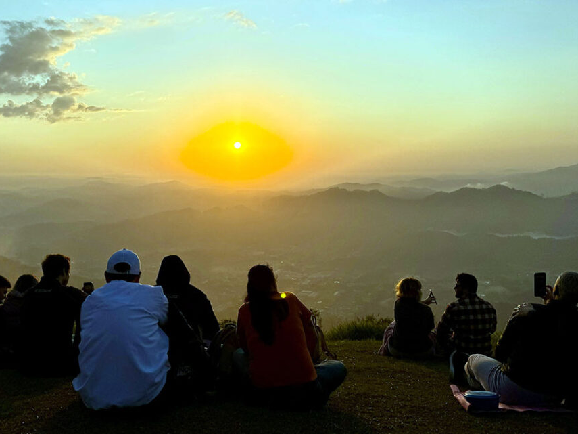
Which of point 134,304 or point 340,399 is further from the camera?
point 340,399

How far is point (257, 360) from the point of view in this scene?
17.5 feet

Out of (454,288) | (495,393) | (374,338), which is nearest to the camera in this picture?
(495,393)

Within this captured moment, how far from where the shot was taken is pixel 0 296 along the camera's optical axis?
762cm

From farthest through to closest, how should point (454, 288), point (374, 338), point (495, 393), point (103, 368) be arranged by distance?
1. point (374, 338)
2. point (454, 288)
3. point (495, 393)
4. point (103, 368)

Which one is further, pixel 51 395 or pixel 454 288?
pixel 454 288

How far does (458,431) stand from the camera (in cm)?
516

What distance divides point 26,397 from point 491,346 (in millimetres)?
7184

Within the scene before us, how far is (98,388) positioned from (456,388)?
4.07 metres

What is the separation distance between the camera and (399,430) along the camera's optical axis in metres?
5.15

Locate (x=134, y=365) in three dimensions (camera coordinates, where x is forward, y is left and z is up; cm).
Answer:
(496, 140, -135)

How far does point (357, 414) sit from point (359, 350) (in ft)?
14.1

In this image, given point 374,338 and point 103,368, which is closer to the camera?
point 103,368

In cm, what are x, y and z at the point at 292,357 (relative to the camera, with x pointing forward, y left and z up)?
(522, -3, -132)

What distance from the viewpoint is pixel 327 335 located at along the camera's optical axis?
1251 centimetres

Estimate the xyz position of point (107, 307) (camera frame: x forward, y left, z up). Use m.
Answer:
(5.00, 1.66, -0.83)

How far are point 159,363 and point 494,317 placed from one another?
5.24 meters

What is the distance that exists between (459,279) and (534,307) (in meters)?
2.57

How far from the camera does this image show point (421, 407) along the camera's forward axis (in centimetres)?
599

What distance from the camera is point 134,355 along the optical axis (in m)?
4.93

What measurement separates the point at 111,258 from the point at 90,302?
0.47 meters

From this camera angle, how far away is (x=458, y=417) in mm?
5619

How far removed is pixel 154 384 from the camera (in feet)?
16.7
